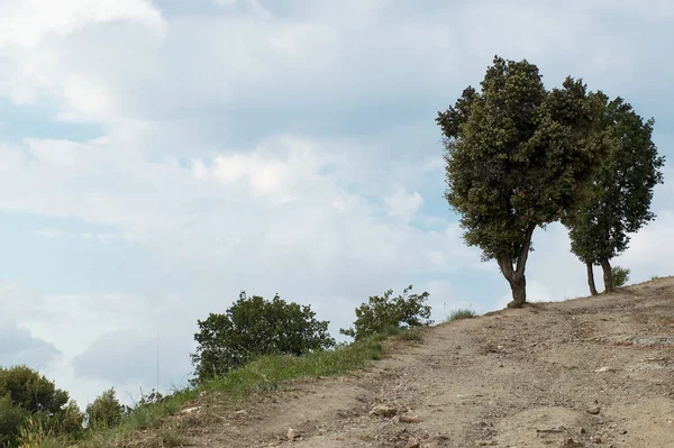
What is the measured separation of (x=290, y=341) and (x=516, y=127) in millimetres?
16427

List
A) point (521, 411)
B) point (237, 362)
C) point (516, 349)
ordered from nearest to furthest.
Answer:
point (521, 411) < point (516, 349) < point (237, 362)

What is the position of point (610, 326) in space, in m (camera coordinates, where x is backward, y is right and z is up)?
(-22.48, 9.61, -3.59)

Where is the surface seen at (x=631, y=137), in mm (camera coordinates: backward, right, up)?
(-38406, 17705, 5194)

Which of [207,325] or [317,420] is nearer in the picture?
[317,420]

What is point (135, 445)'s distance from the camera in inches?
344

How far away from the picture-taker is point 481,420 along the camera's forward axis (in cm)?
1013

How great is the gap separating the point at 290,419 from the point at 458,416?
8.88ft

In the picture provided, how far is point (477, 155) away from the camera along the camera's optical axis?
90.6 ft

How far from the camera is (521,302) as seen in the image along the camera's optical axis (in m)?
29.4

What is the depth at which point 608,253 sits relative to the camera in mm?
38469

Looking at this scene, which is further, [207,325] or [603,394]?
[207,325]

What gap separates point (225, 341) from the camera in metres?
33.2

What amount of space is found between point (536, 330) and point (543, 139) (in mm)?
8784

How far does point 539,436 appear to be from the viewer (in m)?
8.97

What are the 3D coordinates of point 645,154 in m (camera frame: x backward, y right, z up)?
(-38.22, 18.42, 4.16)

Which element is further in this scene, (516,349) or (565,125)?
(565,125)

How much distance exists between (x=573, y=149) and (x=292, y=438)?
71.7 ft

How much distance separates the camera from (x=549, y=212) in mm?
27609

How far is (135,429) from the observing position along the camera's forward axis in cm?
942

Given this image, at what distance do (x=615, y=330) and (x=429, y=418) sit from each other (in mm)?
13494

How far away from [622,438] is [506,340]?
11293 mm

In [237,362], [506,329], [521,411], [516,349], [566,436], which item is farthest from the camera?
[237,362]
